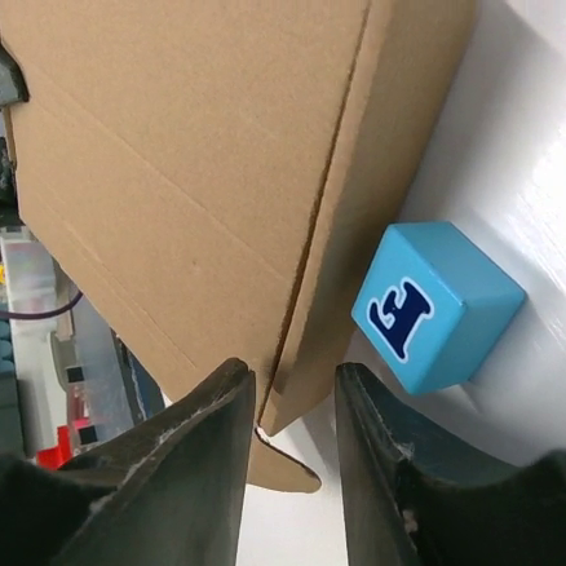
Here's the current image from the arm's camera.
<question>how wide the small blue cube is?
[A] 6 centimetres
[B] 3 centimetres</question>
<answer>[B] 3 centimetres</answer>
<question>How much distance separates the camera from the cardboard at column 217, row 155?
[A] 14 centimetres
[B] 26 centimetres
[C] 48 centimetres</question>
<answer>[A] 14 centimetres</answer>
<question>How far is the small blue cube at column 436, row 304 located from the cardboard at column 217, row 155?
[A] 14 centimetres
[B] 7 centimetres</question>
<answer>[B] 7 centimetres</answer>
